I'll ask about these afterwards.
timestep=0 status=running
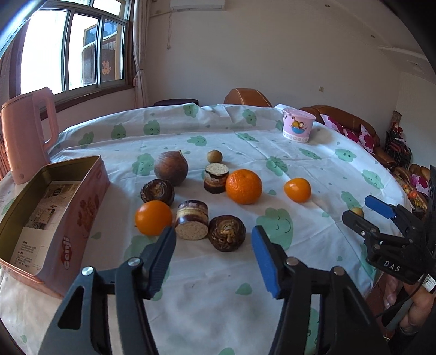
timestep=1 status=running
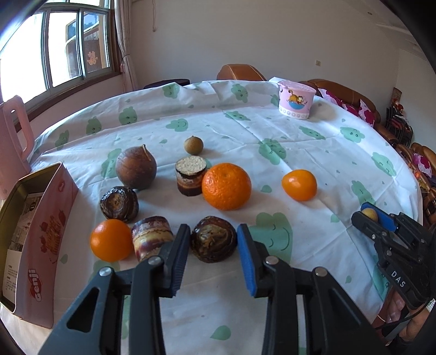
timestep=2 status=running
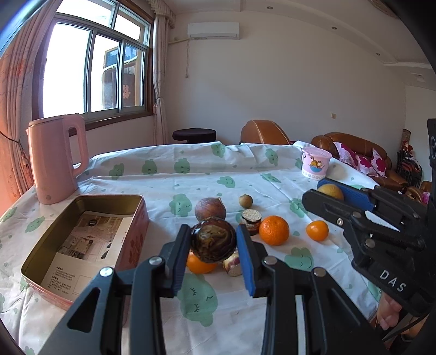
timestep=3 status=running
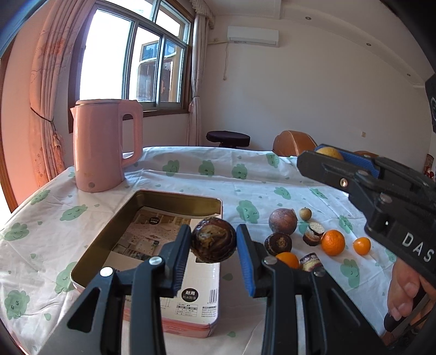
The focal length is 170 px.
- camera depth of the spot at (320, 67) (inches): 66.5
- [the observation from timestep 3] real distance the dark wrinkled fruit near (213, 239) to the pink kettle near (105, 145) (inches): 13.5
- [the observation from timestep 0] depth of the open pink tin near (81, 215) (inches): 5.5
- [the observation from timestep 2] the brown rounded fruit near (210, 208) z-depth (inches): 9.5
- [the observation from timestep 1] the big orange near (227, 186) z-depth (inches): 5.5
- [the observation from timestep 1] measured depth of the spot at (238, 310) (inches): 3.7
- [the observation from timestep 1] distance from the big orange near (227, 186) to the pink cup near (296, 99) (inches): 13.2
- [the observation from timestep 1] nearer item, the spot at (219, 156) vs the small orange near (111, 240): small orange near (111, 240)
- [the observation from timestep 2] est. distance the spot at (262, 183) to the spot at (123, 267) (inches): 14.3
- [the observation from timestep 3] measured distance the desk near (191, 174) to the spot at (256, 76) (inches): 95.9
